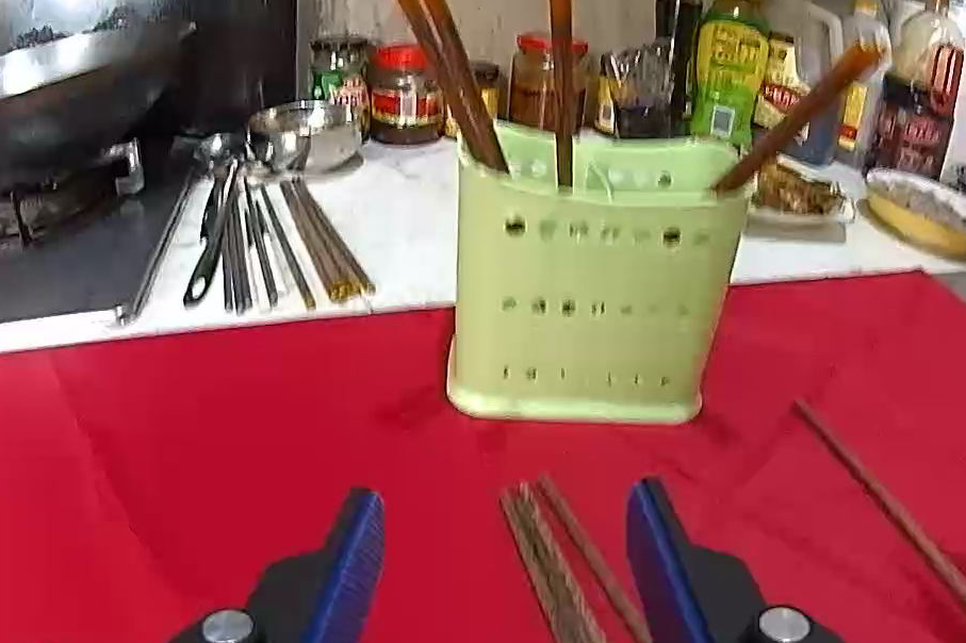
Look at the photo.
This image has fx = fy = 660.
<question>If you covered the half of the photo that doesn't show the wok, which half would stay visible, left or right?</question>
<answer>Left.</answer>
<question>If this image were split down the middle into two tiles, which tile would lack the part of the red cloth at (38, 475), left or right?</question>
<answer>Right.</answer>
